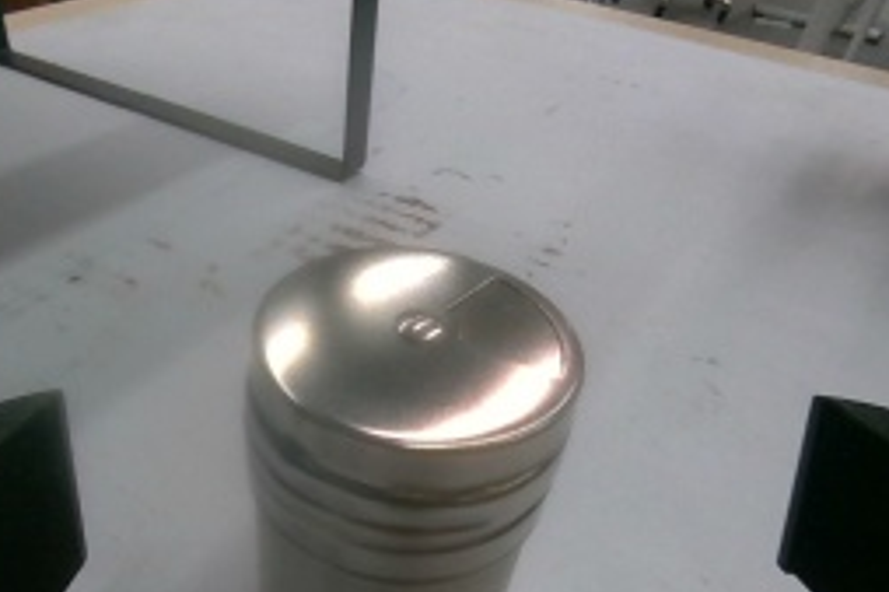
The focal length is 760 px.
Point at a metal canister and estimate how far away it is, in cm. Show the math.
Location: (418, 366)
Edge pixels: (252, 470), (523, 538)
Span in the image = √((523 - 252)² + (538 - 470)²) = 279 px
True span ≈ 3.5 cm
Depth = focal length × true span / span in the image = 760 × 3.5 / 279 = 9.5 cm
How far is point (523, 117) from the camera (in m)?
0.358
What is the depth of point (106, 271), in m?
0.237
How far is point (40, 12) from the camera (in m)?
0.426
